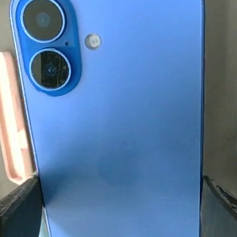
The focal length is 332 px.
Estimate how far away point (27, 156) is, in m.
0.369
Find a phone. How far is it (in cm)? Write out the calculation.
Location: (116, 130)
Edges: (32, 146), (202, 134)
Size in pixels = √((202 - 32)² + (146 - 134)²) = 170 px
Physical size ≈ 6.9 cm
Depth = focal length · physical size / size in pixels = 332 · 6.9 / 170 = 13.5 cm
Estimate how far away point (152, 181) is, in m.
0.140
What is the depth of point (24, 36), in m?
0.117
